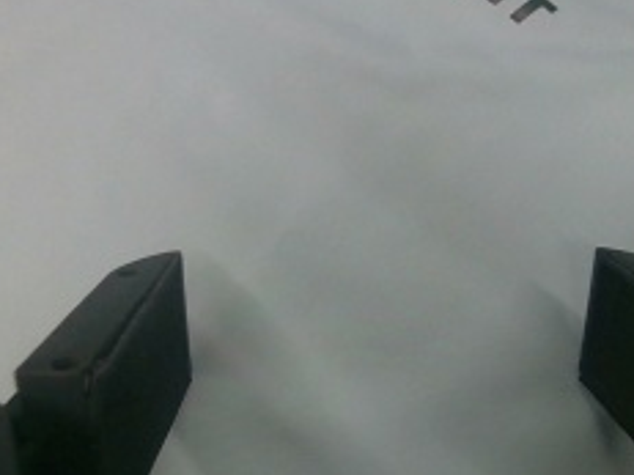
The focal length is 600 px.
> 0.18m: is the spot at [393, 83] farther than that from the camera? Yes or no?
no
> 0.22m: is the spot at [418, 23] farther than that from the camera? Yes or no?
no
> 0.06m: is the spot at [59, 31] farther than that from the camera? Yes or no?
yes
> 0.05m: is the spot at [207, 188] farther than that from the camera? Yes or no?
yes
